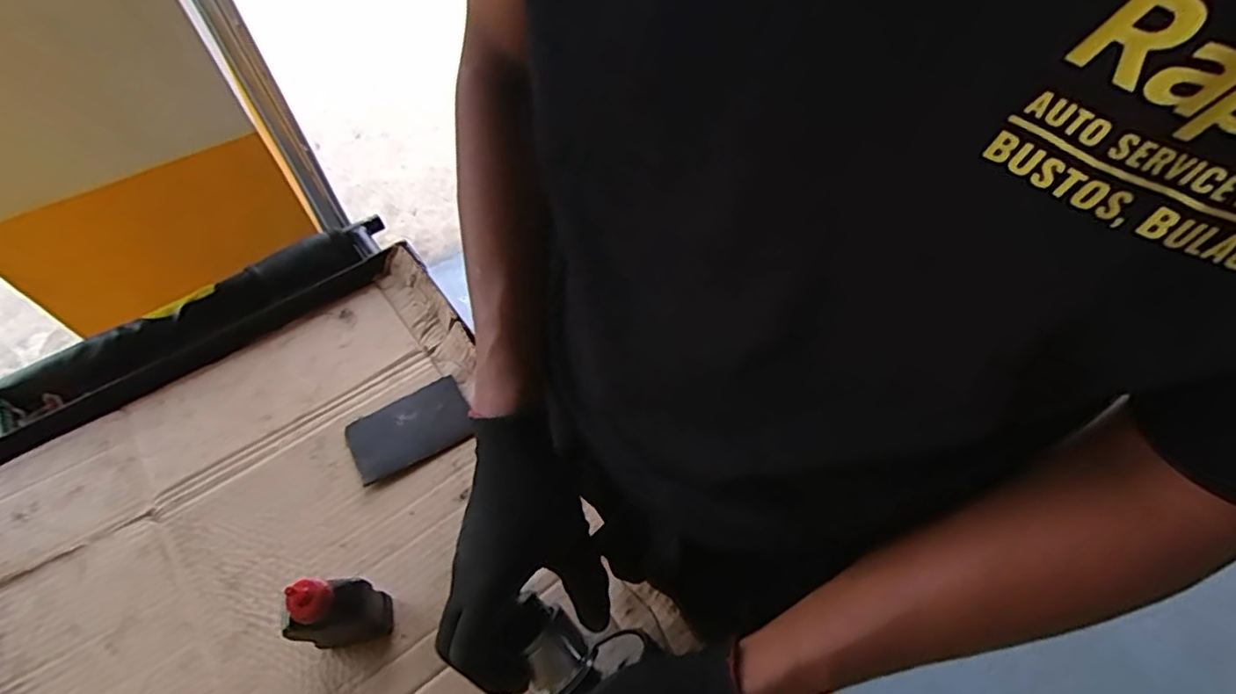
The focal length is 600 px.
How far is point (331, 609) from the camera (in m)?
0.420
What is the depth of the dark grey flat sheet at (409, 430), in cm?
58.4
